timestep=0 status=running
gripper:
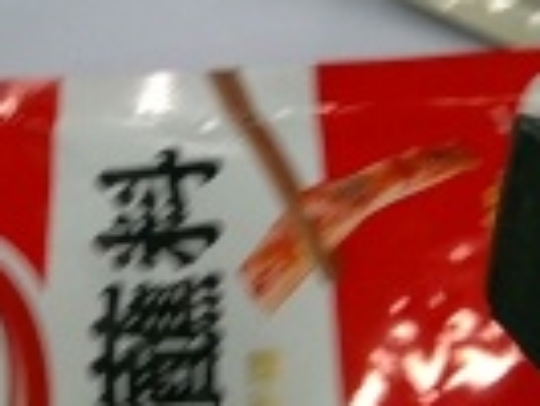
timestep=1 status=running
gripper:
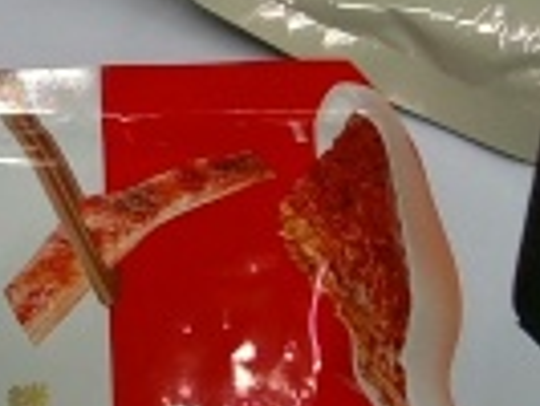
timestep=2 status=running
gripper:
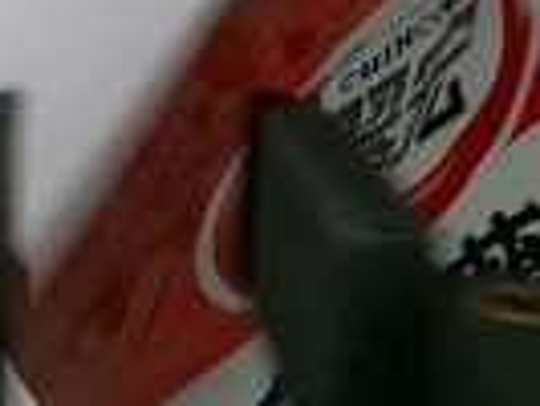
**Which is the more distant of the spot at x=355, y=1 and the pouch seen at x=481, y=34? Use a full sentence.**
Between the spot at x=355, y=1 and the pouch seen at x=481, y=34, the object deeper in the scene is the pouch seen at x=481, y=34.

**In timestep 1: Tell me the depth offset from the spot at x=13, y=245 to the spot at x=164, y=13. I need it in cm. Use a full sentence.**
Relative to the spot at x=13, y=245, the spot at x=164, y=13 is further back by 5.2 centimetres.

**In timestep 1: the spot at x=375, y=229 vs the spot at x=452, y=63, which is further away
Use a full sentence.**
Between the spot at x=375, y=229 and the spot at x=452, y=63, the one lying at greater depth is the spot at x=452, y=63.

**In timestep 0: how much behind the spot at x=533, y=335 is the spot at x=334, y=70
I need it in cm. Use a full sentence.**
From the viewpoint, the spot at x=334, y=70 is farther than the spot at x=533, y=335 by approximately 10.0 centimetres.

